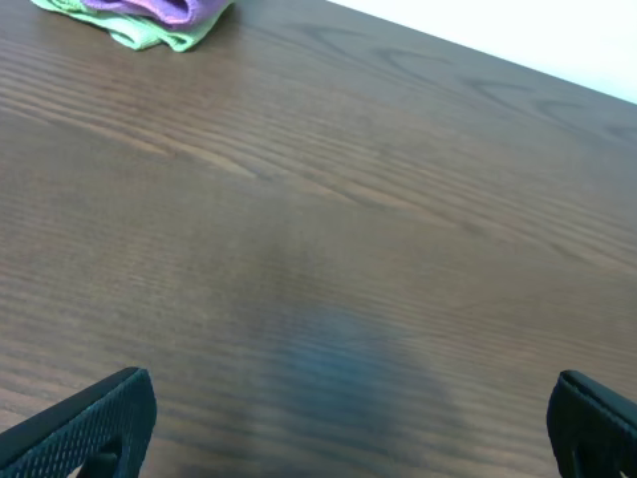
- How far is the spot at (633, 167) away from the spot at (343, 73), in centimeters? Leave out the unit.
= 34.5
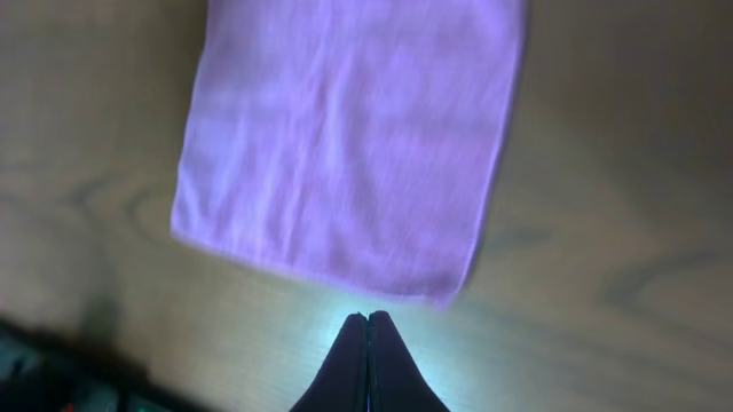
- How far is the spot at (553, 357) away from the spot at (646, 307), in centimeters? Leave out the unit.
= 6.0
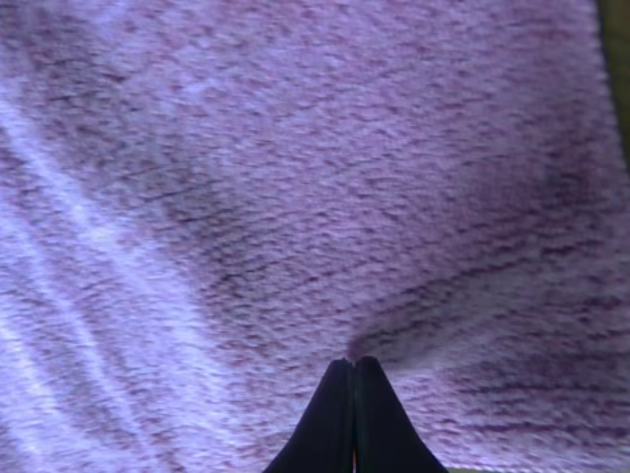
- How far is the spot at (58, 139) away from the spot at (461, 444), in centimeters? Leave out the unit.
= 12.7
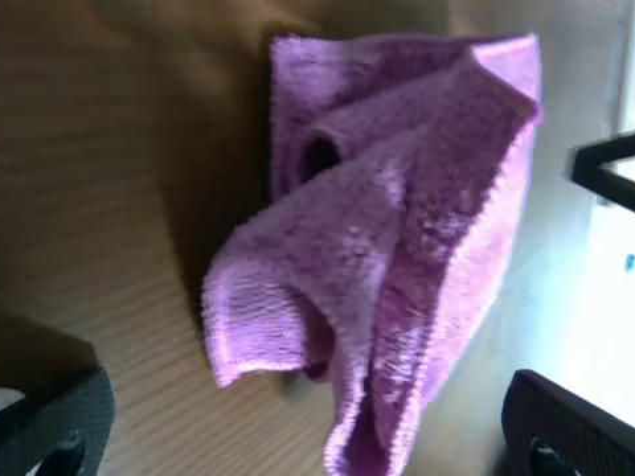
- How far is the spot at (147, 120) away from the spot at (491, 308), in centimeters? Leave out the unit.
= 31.5
